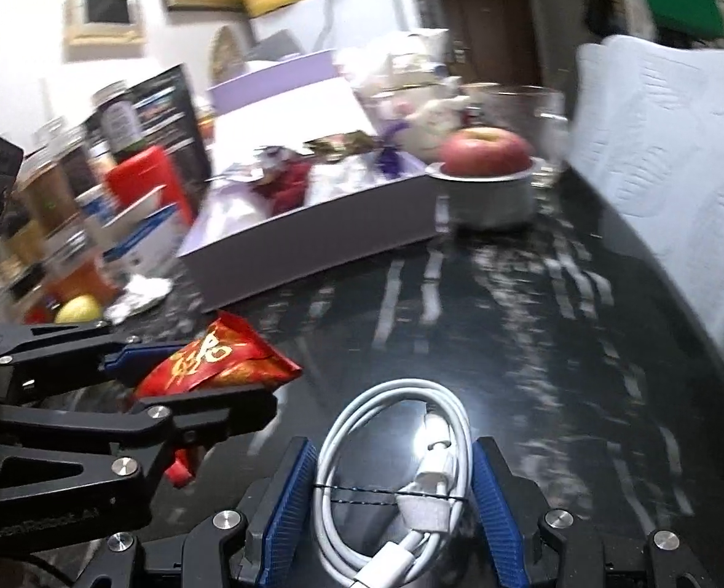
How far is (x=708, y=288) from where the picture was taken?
0.25m

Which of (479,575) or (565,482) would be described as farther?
(565,482)

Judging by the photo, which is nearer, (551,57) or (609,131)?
(609,131)

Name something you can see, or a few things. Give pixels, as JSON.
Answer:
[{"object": "coiled white charging cable", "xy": [401, 479]}]

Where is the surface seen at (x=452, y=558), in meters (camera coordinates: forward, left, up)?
(0.115, -0.033, -0.100)

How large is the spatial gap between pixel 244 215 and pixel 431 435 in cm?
32.8

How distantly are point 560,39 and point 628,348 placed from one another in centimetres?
373.0

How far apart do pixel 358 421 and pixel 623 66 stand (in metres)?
0.60

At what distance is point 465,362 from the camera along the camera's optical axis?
0.651 feet

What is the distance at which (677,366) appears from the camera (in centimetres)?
15.3

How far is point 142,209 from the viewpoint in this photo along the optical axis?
408 mm

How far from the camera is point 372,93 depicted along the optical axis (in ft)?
1.89

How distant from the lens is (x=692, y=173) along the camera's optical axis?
0.28 metres

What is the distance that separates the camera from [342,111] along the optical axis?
52.8 cm

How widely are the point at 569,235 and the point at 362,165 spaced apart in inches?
8.43

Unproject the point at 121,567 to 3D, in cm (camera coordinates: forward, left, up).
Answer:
(5.1, 5.2, -5.3)

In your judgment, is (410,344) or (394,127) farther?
(394,127)

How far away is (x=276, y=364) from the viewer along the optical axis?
147 millimetres
